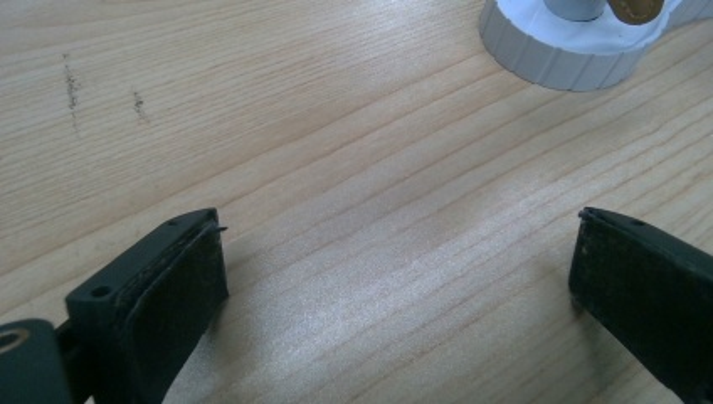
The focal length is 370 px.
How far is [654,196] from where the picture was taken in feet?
0.351

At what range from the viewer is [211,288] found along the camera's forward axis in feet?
0.259

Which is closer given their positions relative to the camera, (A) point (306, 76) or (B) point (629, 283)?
(B) point (629, 283)

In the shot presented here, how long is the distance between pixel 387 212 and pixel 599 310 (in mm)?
56

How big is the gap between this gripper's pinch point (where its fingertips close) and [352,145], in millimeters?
28

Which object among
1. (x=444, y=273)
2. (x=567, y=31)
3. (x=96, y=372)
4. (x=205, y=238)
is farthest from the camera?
(x=567, y=31)

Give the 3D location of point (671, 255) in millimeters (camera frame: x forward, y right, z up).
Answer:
(64, 56, -9)

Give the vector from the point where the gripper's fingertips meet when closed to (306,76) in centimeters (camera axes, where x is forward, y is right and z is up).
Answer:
(1.7, -2.7, 5.2)

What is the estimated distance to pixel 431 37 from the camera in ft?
0.454

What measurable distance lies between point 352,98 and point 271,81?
3.0cm

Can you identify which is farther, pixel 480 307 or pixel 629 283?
pixel 480 307

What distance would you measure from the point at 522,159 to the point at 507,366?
61mm

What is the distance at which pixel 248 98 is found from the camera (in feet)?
0.414

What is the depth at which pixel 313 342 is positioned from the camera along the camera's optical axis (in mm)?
90

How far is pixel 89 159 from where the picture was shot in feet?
0.379

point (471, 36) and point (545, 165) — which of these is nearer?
point (545, 165)

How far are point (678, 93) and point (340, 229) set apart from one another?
125 millimetres

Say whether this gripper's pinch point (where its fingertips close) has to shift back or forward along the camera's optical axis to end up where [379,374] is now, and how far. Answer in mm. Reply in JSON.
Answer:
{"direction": "back", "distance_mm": 27}

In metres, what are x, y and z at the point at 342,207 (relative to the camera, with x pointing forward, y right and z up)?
(0.107, -0.004, -0.002)

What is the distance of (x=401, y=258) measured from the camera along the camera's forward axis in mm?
99

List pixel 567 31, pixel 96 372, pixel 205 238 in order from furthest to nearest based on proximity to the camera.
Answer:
pixel 567 31, pixel 205 238, pixel 96 372

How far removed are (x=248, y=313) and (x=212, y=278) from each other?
1.8 cm

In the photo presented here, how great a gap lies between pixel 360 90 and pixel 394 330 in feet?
0.263

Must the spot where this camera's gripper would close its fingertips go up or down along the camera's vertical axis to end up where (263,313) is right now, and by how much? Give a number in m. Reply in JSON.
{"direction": "down", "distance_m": 0.021}

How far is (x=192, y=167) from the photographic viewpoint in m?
0.114

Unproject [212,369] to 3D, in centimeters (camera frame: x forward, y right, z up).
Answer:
(8.7, -3.5, -4.0)

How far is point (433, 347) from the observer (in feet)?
0.292
